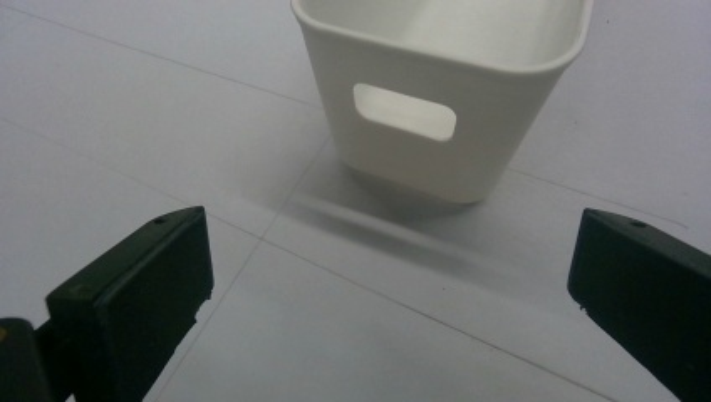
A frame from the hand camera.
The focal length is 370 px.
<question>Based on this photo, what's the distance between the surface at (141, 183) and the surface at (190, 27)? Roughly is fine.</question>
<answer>The distance is about 15 centimeters.</answer>
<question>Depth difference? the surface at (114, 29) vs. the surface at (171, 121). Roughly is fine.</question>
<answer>6 centimeters farther.</answer>
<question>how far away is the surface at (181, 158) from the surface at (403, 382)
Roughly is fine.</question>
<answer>18 centimeters or so.</answer>
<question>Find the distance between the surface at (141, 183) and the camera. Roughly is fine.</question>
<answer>Maybe 22 centimeters.</answer>
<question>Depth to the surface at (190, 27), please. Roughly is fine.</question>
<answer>Somewhere near 29 centimeters.</answer>
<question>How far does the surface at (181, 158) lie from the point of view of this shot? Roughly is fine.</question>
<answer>Somewhere near 22 centimeters.</answer>
